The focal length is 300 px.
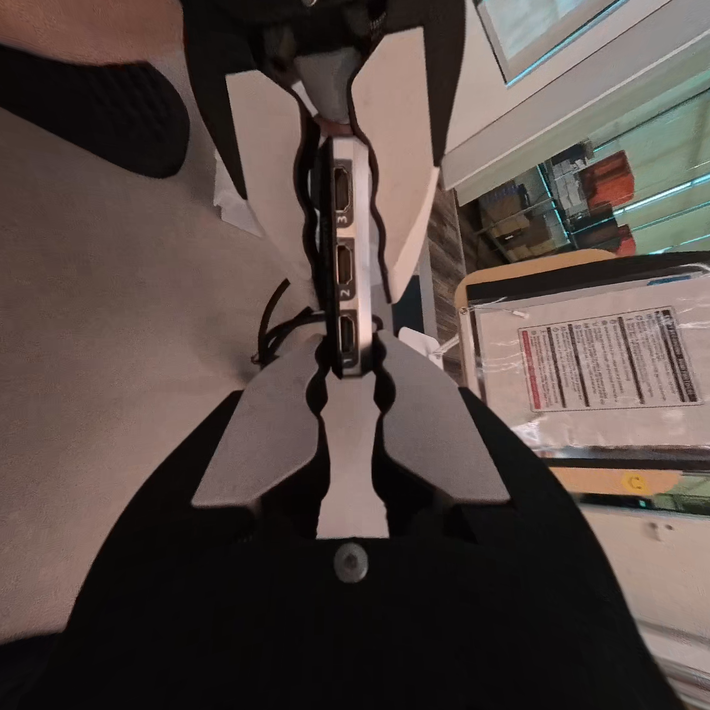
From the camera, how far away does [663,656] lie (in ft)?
8.555

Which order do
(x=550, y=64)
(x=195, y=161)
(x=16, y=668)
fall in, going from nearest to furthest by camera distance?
(x=16, y=668)
(x=195, y=161)
(x=550, y=64)

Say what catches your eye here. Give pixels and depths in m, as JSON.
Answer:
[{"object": "switch", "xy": [345, 253], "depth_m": 0.112}, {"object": "plastic-covered sheet", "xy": [595, 365], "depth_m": 0.408}]

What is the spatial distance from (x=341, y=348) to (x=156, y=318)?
0.822ft

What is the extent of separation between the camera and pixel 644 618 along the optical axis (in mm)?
2761

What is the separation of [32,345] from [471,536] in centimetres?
31.2

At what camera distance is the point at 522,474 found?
0.068 metres

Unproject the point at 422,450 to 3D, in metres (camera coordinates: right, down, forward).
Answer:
(0.017, 0.024, 0.074)

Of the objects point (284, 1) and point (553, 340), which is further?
point (553, 340)

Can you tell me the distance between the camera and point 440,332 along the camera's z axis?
7.795 ft

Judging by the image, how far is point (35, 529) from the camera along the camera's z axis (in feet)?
0.673

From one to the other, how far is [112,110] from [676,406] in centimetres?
68.3

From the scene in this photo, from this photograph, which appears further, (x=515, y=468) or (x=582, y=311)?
(x=582, y=311)

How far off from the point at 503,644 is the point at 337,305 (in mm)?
97

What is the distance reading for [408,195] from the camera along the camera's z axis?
0.115 m

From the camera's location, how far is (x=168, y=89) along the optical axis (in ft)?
1.037

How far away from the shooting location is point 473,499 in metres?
0.064

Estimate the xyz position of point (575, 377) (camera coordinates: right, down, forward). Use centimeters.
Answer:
(30.7, 3.2, 41.5)
